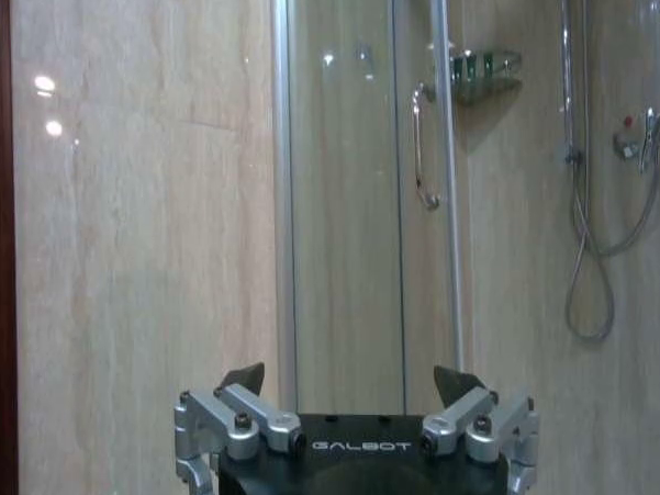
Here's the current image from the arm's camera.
Depth estimate for the spot at (170, 330), please. (Unit: cm)
76.0
How far off is the spot at (360, 318) from the spot at (170, 330)? (Unit: cm)
40.3
Distance of the spot at (637, 130) relative to the spot at (624, 119)? (Unit: cm)
4.5
How much farther off is the spot at (473, 255) than the spot at (639, 265)? (Unit: cm)
41.1
